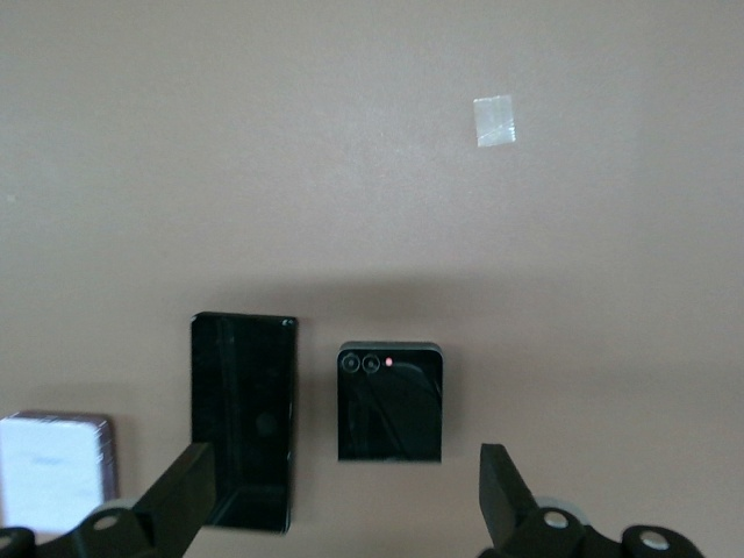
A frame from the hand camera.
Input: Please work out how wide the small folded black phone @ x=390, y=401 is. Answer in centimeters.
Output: 6.9 cm
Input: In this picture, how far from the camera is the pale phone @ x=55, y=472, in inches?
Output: 12.4 in
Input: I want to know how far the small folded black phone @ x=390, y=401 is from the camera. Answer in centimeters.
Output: 29.9 cm
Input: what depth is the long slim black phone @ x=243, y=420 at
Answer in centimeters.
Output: 31.3 cm
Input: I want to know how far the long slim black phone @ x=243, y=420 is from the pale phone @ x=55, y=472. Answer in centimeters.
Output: 14.0 cm
